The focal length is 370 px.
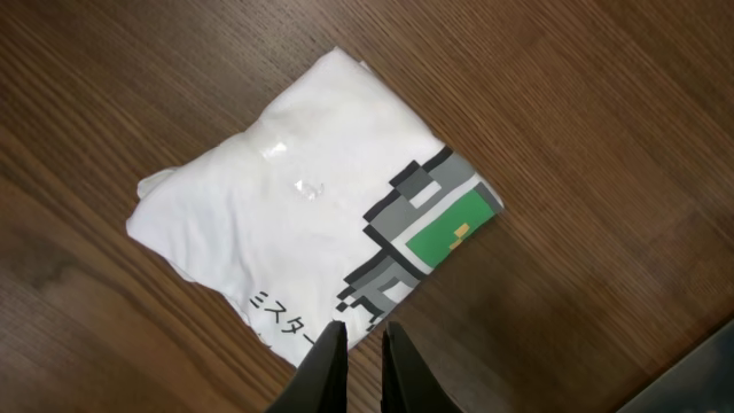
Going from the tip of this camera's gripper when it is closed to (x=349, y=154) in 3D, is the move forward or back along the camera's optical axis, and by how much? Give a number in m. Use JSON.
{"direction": "forward", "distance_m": 0.116}

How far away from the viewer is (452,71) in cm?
23.8

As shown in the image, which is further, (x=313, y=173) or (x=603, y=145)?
(x=603, y=145)

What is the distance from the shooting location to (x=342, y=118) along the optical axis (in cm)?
20.9

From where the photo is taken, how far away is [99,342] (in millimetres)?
281

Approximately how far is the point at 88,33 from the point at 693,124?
0.397m

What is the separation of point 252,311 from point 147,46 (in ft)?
0.600

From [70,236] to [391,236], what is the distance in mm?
230

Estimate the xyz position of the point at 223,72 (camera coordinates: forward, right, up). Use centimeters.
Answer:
(23.9, -9.4, 8.7)

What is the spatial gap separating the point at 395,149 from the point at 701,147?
21.1 cm

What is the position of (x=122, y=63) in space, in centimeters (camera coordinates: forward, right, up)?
(23.8, -15.9, 9.3)

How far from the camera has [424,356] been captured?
280mm

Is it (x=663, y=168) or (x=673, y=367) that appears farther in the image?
(x=673, y=367)

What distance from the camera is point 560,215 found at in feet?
0.841

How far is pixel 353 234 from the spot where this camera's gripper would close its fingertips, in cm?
13.0

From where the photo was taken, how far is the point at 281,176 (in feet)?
0.695

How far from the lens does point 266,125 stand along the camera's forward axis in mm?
212

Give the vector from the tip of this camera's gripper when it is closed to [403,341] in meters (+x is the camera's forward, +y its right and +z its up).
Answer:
(-0.015, 0.008, 0.005)

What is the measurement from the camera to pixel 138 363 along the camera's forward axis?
0.284 metres

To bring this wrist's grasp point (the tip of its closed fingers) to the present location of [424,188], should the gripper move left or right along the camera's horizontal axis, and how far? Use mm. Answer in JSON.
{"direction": "right", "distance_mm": 34}

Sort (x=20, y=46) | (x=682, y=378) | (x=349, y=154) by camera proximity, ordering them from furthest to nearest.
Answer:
(x=682, y=378), (x=20, y=46), (x=349, y=154)

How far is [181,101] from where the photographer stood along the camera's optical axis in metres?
0.243

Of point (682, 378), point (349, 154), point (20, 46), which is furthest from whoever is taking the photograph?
point (682, 378)

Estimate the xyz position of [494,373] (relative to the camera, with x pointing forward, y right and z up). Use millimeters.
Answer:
(283, 97, -126)

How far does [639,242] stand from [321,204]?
22.4cm

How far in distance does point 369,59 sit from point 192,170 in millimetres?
128

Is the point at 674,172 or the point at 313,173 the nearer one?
the point at 313,173
